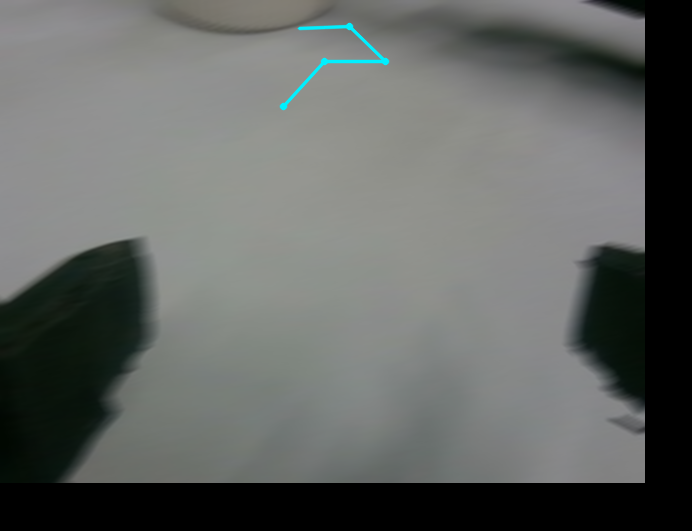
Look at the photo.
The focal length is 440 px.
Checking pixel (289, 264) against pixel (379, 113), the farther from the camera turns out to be pixel (379, 113).
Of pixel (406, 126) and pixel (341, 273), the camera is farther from pixel (406, 126).
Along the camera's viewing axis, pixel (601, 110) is 12.5 inches out.
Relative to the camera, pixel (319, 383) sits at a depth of 5.8 inches.
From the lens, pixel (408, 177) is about 9.0 inches away.
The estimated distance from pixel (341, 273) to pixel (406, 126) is 4.9 inches.
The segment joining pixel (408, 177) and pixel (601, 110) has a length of 7.5 inches.
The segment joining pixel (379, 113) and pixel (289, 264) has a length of 5.3 inches.
